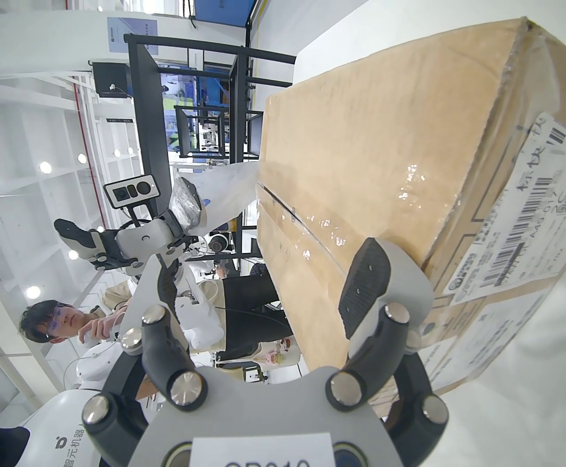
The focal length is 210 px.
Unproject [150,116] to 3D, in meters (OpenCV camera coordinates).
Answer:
(-0.456, -0.411, 0.743)

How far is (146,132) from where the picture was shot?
2.311 feet

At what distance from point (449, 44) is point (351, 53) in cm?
38.7

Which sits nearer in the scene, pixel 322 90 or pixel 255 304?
pixel 322 90

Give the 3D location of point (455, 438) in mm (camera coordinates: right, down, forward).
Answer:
(193, 224, 206)

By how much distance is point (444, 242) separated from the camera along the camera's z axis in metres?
0.077

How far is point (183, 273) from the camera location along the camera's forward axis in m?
0.363

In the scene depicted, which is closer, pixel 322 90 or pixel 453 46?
pixel 453 46

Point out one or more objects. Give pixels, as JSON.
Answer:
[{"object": "white paper label", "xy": [521, 212]}]

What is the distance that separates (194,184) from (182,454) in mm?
229

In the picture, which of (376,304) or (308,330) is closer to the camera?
(376,304)

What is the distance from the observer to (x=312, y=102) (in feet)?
0.515

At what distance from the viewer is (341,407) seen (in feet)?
0.171

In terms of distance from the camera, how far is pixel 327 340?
0.497ft

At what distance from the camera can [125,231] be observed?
241 mm

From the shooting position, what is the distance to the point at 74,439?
1.021ft

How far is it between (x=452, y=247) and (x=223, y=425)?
9.6 cm

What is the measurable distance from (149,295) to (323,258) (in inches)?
4.30
